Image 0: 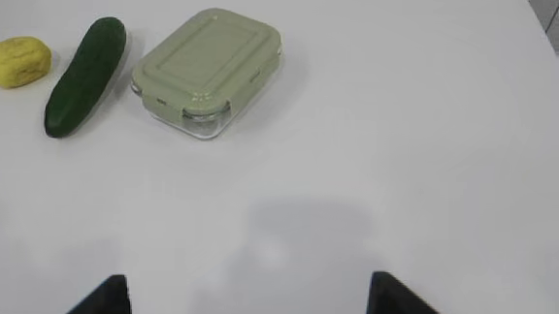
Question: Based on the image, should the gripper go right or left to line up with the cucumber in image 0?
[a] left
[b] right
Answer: a

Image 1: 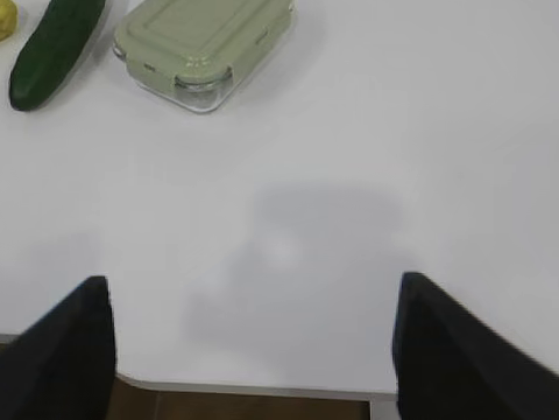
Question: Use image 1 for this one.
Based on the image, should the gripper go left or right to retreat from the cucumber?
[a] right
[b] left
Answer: a

